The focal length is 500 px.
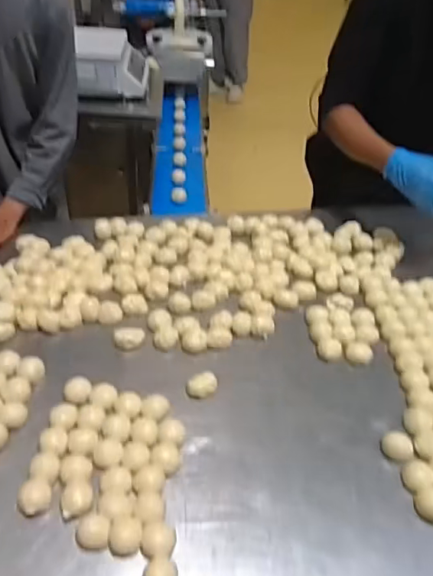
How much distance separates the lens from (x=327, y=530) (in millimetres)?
674

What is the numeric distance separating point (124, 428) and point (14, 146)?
2.419 feet

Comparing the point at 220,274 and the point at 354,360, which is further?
the point at 220,274

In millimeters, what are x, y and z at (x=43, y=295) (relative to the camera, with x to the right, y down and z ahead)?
(-332, 15, 947)

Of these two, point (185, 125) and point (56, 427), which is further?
point (185, 125)

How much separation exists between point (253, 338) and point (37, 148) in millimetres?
668

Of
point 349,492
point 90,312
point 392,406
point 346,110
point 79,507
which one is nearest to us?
point 79,507

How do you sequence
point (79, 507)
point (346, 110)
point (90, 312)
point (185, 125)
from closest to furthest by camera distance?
point (79, 507) → point (90, 312) → point (346, 110) → point (185, 125)

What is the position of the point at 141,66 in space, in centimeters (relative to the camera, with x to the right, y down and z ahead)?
(-24.4, -71.6, 164.1)

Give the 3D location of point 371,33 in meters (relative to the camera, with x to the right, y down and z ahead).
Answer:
(0.361, -0.595, 1.211)

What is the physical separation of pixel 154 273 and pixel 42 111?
1.518 ft

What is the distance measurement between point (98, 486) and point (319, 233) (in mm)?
754

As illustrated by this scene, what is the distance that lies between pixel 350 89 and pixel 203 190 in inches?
19.18

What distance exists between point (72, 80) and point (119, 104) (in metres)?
0.44

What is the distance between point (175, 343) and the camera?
35.21 inches

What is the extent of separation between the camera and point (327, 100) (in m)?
1.29

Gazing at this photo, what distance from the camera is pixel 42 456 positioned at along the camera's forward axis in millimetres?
703

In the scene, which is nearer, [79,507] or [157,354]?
[79,507]

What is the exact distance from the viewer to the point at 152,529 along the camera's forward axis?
0.64 meters

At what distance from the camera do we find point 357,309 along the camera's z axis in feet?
3.27

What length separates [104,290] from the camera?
3.248ft

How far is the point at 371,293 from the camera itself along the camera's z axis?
104.3 cm

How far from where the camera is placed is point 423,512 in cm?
71.0
